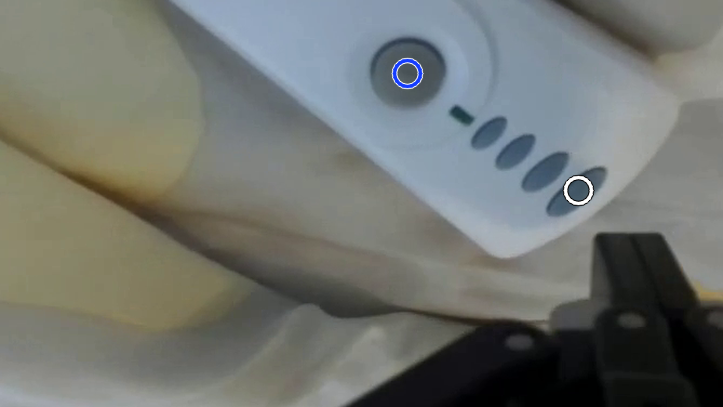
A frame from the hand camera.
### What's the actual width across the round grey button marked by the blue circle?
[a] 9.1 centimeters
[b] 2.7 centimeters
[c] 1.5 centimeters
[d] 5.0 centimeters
c

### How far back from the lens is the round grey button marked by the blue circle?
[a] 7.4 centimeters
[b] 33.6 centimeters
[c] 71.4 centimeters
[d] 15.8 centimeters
d

